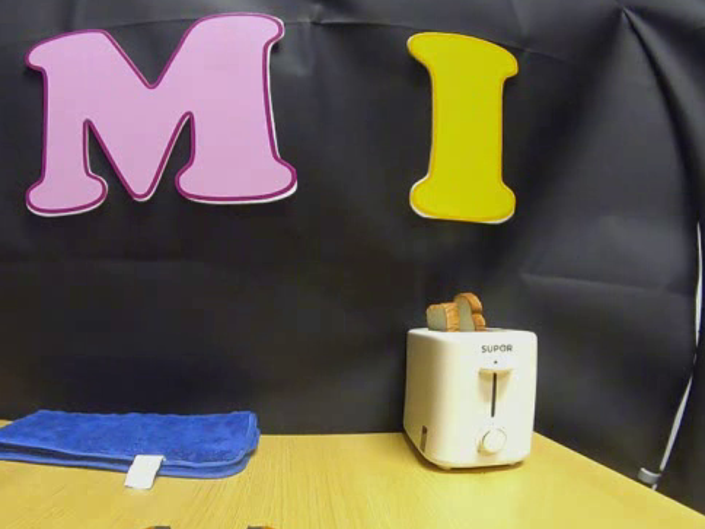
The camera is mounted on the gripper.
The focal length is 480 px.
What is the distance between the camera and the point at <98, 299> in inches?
23.5 inches.
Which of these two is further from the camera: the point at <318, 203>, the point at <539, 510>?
The point at <318, 203>.
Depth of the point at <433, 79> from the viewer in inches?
24.5 inches.
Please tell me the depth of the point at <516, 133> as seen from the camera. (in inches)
25.4 inches.
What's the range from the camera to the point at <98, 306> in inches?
23.6 inches.
